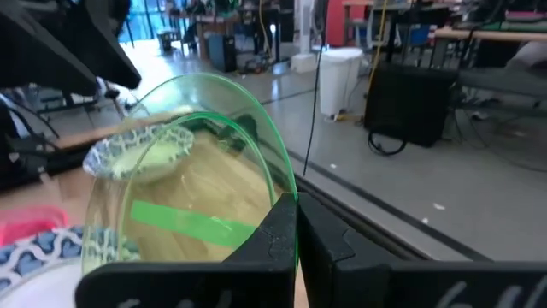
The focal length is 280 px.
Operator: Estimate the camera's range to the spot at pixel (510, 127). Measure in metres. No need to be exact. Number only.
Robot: 2.44
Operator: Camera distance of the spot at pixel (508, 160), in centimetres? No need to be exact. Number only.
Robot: 200
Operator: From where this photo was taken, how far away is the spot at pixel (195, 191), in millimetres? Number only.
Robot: 151
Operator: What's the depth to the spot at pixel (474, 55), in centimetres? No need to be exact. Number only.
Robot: 233
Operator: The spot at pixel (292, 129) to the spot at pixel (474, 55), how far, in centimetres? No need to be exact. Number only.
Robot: 167
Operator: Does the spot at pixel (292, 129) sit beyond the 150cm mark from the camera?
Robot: Yes
